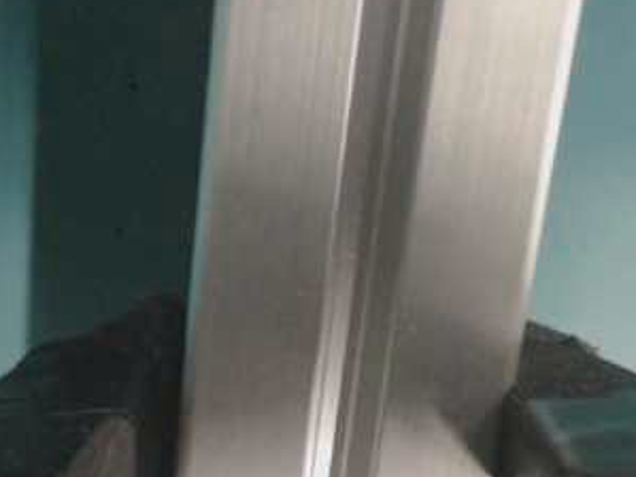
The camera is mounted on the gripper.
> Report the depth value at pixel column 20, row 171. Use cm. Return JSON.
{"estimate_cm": 17.0}
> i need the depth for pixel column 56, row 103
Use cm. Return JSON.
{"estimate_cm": 16.7}
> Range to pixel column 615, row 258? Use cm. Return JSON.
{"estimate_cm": 17.5}
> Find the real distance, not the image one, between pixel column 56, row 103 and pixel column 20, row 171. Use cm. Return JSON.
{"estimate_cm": 1.0}
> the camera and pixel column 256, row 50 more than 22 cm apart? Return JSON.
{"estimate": false}
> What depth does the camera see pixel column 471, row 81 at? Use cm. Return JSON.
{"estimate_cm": 11.7}
